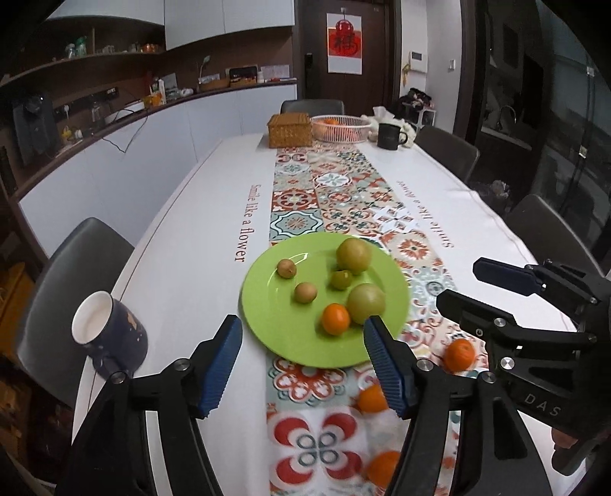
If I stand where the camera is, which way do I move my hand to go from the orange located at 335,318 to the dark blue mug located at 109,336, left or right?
left

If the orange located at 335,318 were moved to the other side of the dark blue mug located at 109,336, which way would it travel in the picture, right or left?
left

